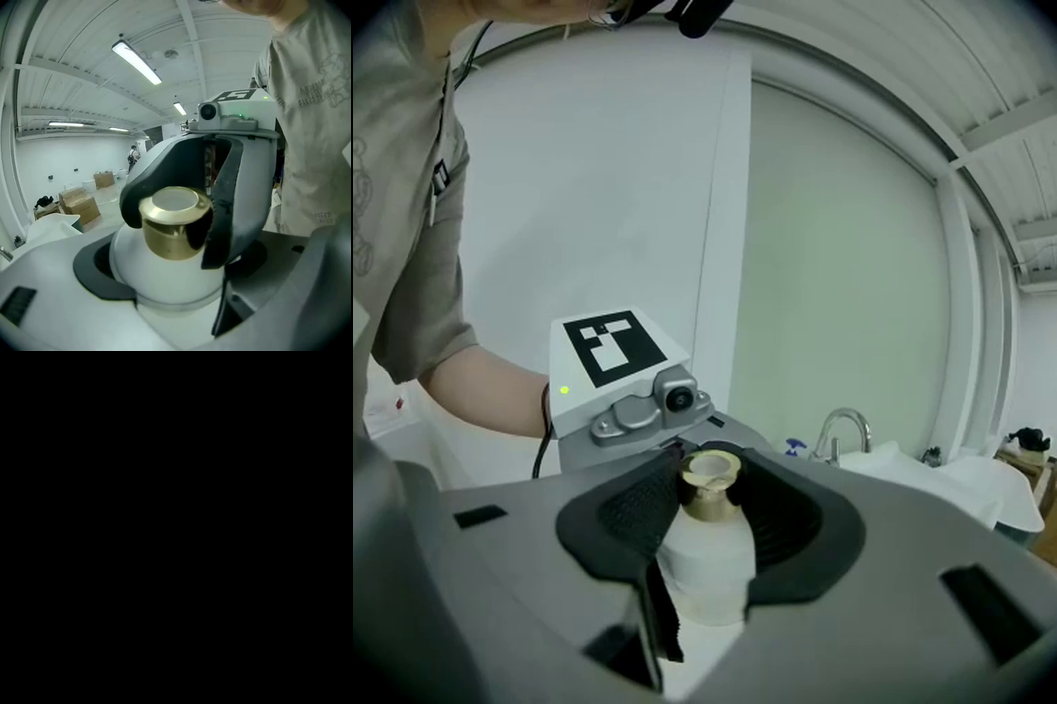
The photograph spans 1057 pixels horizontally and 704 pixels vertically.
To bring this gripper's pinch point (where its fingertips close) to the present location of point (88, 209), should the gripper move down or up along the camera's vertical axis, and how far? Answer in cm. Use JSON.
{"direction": "down", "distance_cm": 69.3}

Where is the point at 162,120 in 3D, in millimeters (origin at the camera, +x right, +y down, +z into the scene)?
(-683, -2989, 5228)

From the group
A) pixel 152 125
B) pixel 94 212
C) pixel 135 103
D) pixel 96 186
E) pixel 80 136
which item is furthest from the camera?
pixel 152 125

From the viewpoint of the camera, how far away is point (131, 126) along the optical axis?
481.3 cm

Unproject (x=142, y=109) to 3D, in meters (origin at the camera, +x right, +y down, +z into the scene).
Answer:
(-1.285, -2.611, 3.588)

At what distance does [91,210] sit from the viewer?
1.843m

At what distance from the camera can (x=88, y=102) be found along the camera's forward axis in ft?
6.645

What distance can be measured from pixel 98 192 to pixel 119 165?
2.317m

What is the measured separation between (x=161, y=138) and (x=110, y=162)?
311.8 cm

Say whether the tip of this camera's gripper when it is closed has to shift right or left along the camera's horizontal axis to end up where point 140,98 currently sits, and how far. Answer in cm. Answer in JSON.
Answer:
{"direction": "left", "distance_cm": 108.8}

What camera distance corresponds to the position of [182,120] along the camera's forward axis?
506.9 centimetres

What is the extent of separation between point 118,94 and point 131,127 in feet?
9.976

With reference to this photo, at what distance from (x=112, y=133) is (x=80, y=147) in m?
1.819

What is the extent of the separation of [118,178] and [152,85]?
5.096 metres

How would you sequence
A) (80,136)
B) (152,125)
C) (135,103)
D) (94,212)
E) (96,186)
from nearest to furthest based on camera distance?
(94,212) → (135,103) → (80,136) → (96,186) → (152,125)

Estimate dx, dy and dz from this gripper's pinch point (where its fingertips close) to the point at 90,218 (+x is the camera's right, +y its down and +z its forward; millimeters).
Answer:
(-1881, 909, 1682)

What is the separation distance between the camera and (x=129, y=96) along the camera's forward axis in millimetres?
2309

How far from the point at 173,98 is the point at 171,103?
44.1cm

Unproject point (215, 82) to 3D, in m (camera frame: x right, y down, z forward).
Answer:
(1.106, -2.515, 2.132)

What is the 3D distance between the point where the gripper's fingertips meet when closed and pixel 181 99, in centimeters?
409.9

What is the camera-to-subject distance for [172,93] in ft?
8.947

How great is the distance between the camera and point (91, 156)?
4070 millimetres

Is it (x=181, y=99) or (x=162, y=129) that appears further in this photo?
(x=162, y=129)

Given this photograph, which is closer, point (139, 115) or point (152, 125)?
point (139, 115)

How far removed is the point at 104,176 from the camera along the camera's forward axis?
14.246 feet

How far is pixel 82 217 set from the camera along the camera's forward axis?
1620mm

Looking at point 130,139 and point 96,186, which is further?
point 130,139
